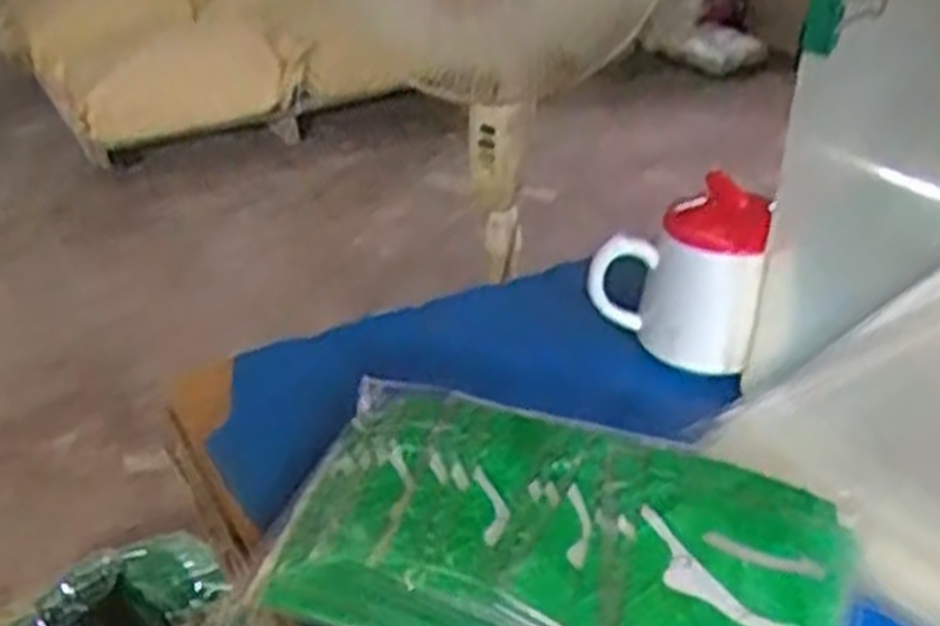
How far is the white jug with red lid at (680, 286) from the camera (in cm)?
68.4
